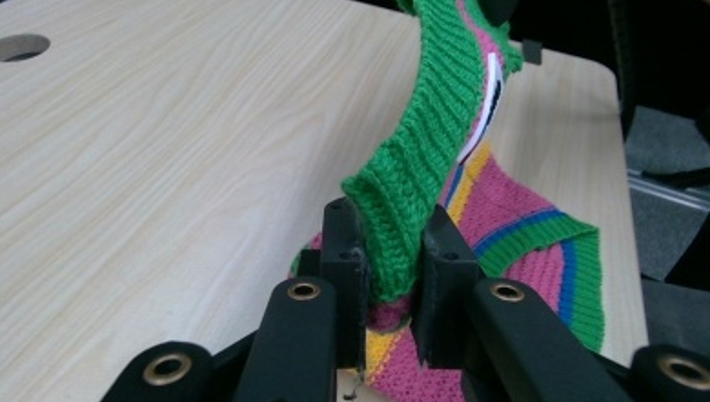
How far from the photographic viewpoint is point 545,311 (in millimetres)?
67

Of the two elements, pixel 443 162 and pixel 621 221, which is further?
pixel 621 221

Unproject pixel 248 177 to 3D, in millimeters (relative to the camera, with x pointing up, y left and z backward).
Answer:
(16, 72, -266)

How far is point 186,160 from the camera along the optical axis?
27.1cm

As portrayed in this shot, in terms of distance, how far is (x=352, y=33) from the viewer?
1.338 feet

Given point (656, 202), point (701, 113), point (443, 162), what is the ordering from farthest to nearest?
1. point (656, 202)
2. point (701, 113)
3. point (443, 162)

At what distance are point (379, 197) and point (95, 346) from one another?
0.179 meters

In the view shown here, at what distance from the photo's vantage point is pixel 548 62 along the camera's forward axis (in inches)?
15.90

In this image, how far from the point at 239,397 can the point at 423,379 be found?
0.149 metres

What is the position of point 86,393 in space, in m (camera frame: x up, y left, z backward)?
(-0.087, 0.121, -0.173)

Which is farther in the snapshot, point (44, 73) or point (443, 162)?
point (44, 73)

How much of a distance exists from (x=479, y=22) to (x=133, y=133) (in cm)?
25.4

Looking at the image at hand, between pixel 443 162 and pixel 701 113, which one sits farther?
pixel 701 113

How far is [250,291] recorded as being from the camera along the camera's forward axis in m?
0.212

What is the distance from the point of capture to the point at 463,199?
251 mm

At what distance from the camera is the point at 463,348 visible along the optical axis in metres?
0.079

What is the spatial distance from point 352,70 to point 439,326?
0.319 meters

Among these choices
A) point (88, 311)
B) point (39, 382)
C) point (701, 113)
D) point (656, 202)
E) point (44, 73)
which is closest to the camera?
point (39, 382)

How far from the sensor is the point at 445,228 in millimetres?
92

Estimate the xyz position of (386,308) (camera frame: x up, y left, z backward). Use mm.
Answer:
(-24, -7, -88)

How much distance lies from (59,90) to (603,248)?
41.6 centimetres

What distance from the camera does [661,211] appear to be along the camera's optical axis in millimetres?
1166

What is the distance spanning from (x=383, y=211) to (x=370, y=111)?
0.819 feet
